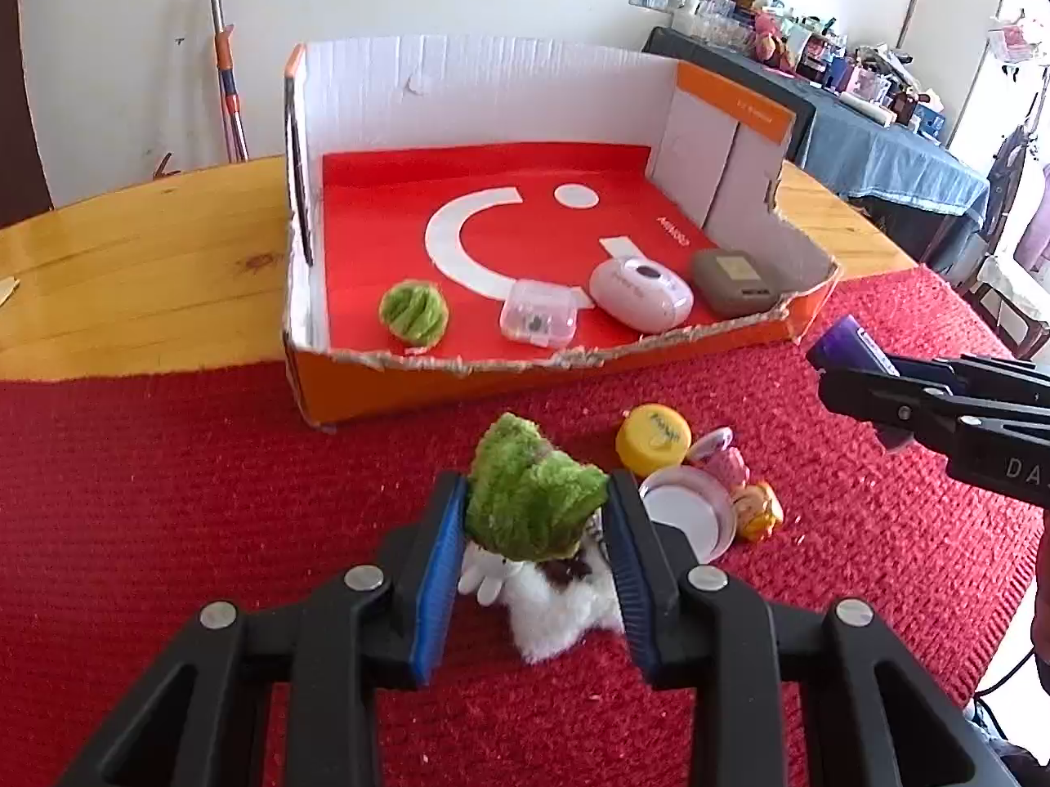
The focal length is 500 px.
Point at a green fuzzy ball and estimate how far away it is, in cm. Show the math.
Pixel: (413, 309)
Opposite edges: (380, 303), (448, 320)
Size in pixels = √((448 − 380)² + (320 − 303)²) = 70 px
Physical size ≈ 3.0 cm
Depth = focal length × physical size ÷ size in pixels = 500 × 3.0 ÷ 70 = 21.4 cm
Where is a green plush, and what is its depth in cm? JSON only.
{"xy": [531, 507], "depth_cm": 10.5}
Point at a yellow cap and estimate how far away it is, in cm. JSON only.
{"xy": [654, 438], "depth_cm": 19.5}
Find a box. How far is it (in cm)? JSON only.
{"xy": [462, 165], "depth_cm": 33.6}
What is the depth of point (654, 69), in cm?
32.9
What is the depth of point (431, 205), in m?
0.32
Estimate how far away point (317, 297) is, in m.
0.24
